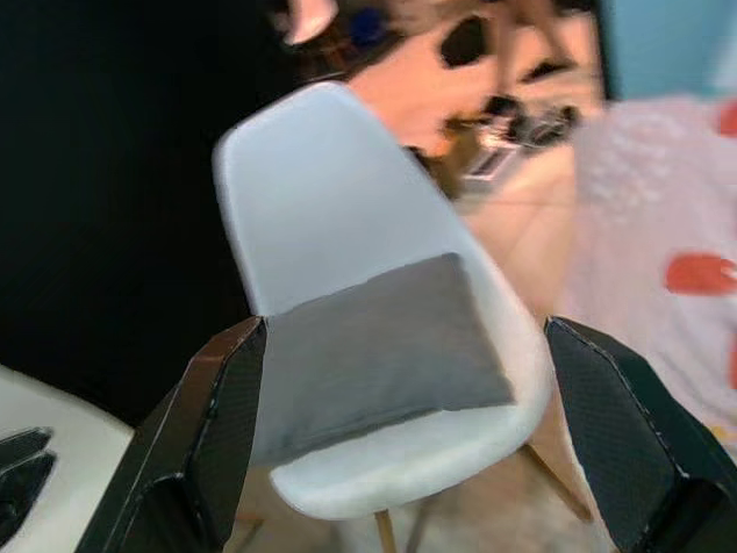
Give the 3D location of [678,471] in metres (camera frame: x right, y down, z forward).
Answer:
(0.044, 0.028, 0.068)

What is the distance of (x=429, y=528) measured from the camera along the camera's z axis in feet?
3.144

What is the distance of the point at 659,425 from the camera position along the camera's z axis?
7.5 centimetres

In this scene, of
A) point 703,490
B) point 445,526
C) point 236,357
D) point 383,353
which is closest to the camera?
point 703,490

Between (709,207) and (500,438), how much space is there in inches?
13.68

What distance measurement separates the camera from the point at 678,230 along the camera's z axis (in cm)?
42.5

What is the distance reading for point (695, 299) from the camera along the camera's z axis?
0.388 m

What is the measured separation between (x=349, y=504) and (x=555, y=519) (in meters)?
0.454

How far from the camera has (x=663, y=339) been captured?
0.401 meters

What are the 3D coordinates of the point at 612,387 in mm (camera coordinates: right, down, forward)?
(44, 20, 86)

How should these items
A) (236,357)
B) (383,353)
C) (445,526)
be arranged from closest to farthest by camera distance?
(236,357)
(383,353)
(445,526)

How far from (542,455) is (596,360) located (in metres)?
0.997

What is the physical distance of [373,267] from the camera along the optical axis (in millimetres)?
843

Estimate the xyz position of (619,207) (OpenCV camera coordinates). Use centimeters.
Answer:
(25.9, -7.2, 48.6)

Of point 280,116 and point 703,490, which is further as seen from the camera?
point 280,116

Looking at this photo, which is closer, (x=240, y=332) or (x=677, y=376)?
(x=240, y=332)

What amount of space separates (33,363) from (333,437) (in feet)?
2.096

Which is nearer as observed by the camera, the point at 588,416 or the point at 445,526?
the point at 588,416

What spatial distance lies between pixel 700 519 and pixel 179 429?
7.9 cm

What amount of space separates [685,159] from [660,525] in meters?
0.498

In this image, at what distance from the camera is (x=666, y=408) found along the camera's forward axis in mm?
78

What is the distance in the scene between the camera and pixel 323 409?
2.141ft

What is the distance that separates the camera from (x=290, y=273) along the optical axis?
34.04 inches
